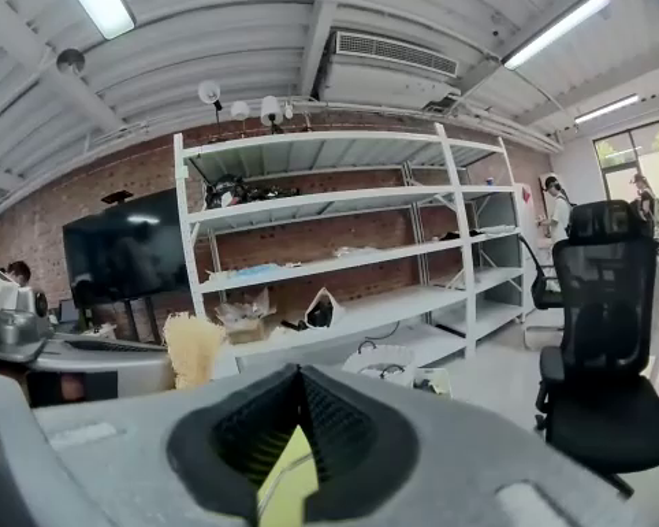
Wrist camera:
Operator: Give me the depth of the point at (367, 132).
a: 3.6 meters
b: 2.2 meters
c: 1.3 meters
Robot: c
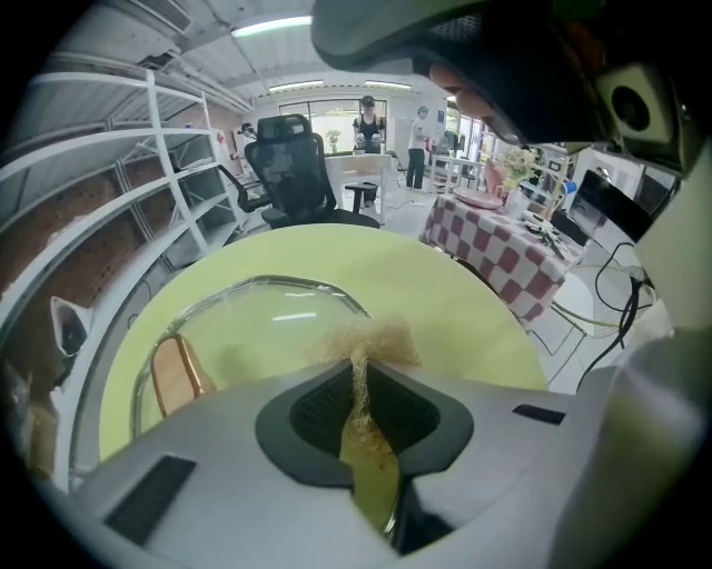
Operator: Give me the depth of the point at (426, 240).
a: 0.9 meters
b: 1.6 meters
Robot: a
